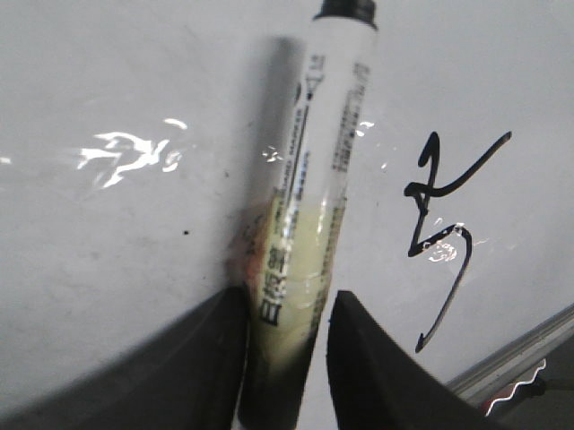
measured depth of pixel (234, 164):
0.119 m
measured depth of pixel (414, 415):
0.064 m
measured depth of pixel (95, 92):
0.096 m
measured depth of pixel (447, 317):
0.195 m
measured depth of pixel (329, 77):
0.093 m
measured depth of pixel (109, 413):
0.063 m
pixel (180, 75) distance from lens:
0.105 m
